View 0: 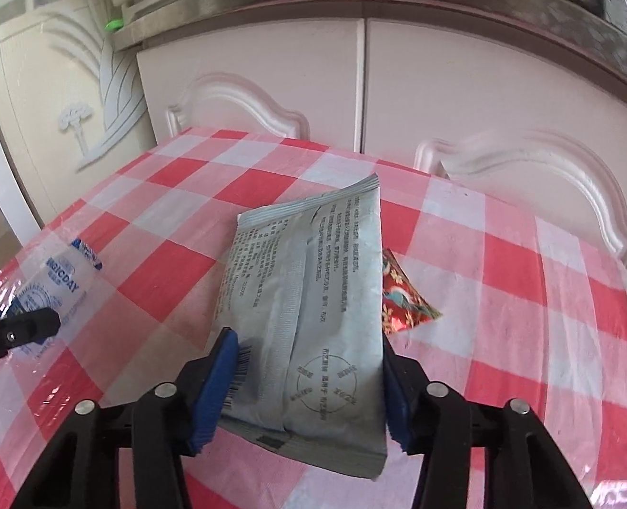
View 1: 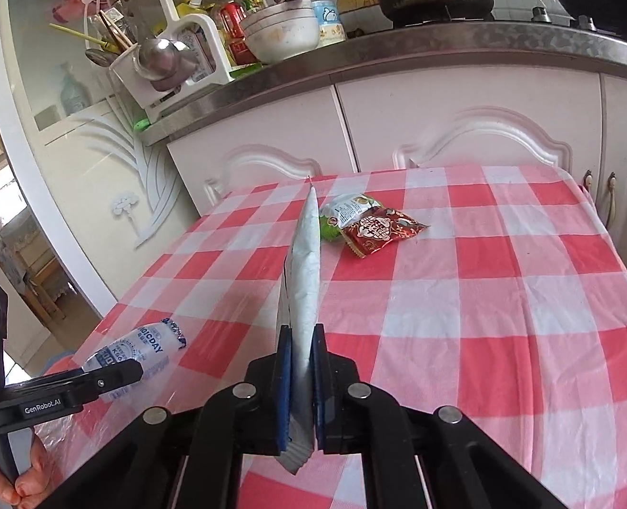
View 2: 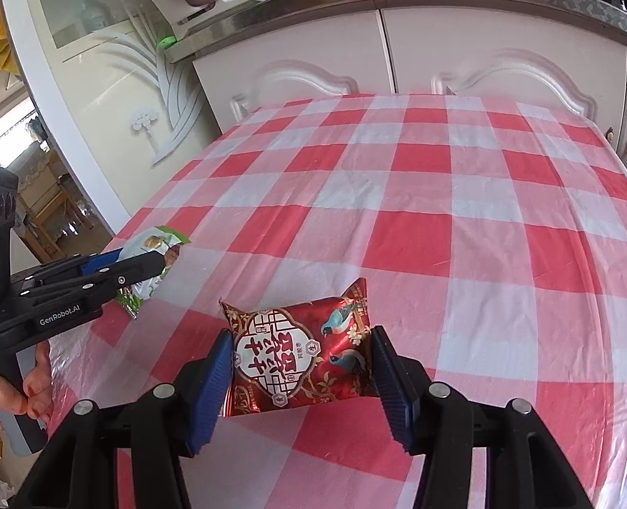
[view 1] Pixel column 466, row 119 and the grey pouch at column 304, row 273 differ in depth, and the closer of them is the grey pouch at column 304, row 273.
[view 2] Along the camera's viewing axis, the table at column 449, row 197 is 20.4 cm out.
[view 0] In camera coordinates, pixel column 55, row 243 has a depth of 21.2 cm.
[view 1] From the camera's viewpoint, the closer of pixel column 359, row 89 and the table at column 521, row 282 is the table at column 521, row 282.
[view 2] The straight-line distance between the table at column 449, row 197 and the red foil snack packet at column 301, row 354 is 16.8 cm.
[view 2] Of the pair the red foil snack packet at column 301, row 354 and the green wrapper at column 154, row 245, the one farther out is the green wrapper.
